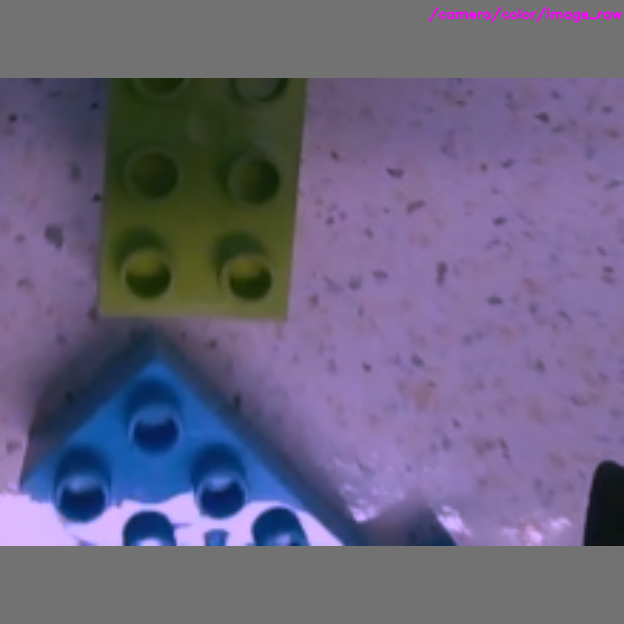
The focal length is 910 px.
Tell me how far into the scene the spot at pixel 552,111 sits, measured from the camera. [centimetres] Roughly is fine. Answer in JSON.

{"value_cm": 17}

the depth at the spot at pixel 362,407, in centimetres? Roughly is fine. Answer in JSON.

{"value_cm": 18}

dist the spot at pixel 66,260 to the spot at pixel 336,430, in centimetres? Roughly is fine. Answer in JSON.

{"value_cm": 6}

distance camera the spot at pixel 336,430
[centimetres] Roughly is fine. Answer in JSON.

{"value_cm": 18}

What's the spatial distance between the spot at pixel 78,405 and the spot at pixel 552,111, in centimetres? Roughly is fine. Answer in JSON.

{"value_cm": 10}

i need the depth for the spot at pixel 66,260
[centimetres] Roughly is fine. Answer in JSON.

{"value_cm": 16}

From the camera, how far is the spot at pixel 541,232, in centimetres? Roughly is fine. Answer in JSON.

{"value_cm": 18}

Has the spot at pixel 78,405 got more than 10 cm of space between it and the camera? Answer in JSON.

{"value": true}

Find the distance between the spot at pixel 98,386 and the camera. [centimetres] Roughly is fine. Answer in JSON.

{"value_cm": 16}

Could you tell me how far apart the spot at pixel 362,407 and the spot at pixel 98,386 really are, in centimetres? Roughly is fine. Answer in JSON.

{"value_cm": 5}

